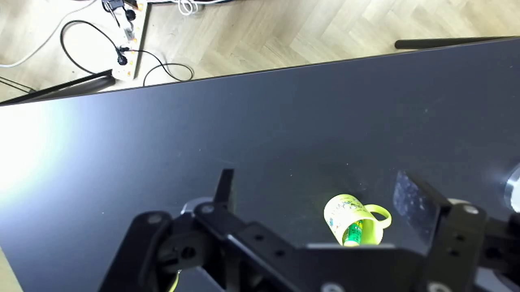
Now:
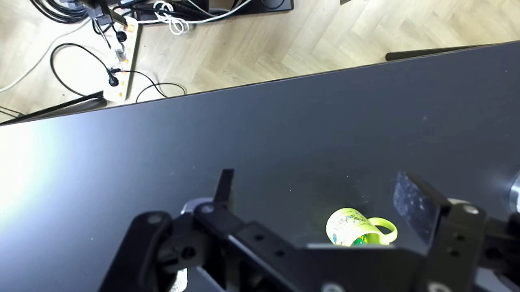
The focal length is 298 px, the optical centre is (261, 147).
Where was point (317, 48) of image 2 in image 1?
[326, 33]
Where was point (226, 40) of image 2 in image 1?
[235, 22]
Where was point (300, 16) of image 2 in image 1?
[311, 0]
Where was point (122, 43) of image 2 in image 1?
[131, 21]
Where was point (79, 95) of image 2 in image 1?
[89, 73]
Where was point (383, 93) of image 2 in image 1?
[386, 85]
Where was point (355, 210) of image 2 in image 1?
[353, 196]
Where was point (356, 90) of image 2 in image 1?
[360, 80]
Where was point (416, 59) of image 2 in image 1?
[421, 52]
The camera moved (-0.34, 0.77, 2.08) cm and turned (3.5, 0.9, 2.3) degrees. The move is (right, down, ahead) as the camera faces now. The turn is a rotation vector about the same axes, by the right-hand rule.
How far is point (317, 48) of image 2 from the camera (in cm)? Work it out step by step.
Same point in image 1: (326, 33)
Lens distortion: small
Without the rotation = (326, 33) rotated by (-3.5, -0.9, -2.3) degrees = (316, 51)
Disparity in y = 51 - 48 = 3 px, too small to triangulate
Depth by eye ≈ 130.4 cm
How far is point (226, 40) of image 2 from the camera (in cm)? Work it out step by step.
Same point in image 1: (235, 22)
Lens distortion: small
Without the rotation = (235, 22) rotated by (-3.5, -0.9, -2.3) degrees = (226, 44)
Disparity in y = 44 - 40 = 4 px, too small to triangulate
Depth by eye ≈ 123.1 cm
